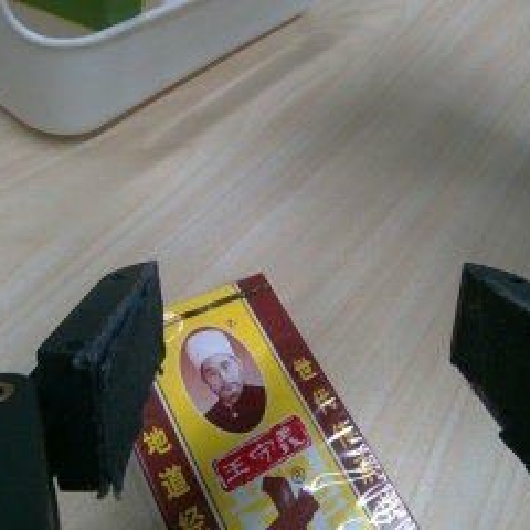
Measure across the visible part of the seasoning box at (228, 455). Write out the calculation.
Real size ≈ 5.7 cm
Edge pixels: (155, 499), (333, 393)
Size in pixels = √((333 − 155)² + (499 − 393)²) = 207 px
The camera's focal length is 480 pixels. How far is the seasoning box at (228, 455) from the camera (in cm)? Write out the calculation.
Distance from the camera = focal length × real size ÷ size in pixels = 480 × 5.7 ÷ 207 = 13.2 cm
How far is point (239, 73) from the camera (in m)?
0.258
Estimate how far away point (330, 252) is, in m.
0.207
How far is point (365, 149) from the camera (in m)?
0.251
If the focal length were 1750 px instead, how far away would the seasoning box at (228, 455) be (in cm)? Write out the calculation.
Distance from the camera = focal length × real size ÷ size in pixels = 1750 × 5.7 ÷ 207 = 48.2 cm
